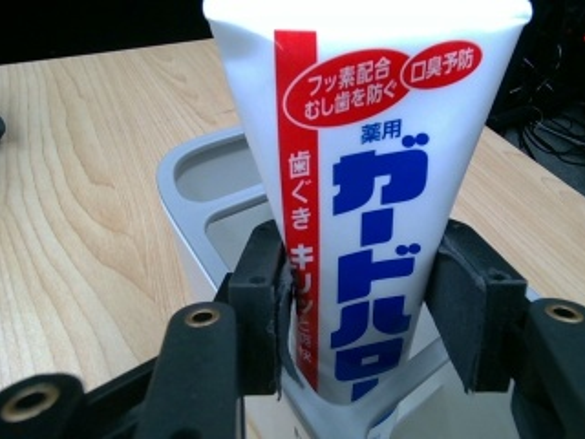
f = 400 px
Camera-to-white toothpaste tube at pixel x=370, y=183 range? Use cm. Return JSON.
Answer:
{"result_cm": 6.8}
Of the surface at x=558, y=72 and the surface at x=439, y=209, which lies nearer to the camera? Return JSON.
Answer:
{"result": "surface at x=439, y=209"}
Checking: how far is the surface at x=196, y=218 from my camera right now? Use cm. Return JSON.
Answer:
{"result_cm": 13.2}
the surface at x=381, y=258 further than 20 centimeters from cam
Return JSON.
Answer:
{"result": false}
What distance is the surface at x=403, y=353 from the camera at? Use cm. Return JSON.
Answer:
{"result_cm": 9.0}
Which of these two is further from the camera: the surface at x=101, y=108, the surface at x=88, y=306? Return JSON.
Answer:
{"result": "surface at x=101, y=108"}
